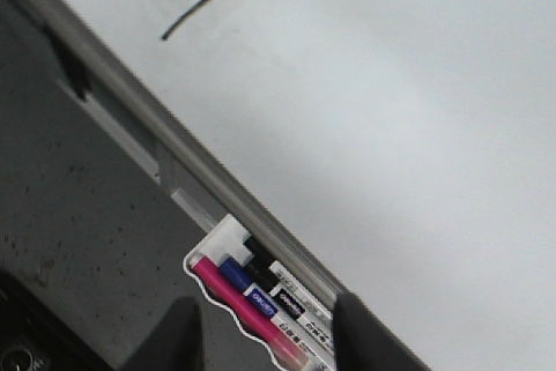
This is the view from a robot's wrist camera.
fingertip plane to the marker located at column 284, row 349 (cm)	30
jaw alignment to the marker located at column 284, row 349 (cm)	right 1, down 23
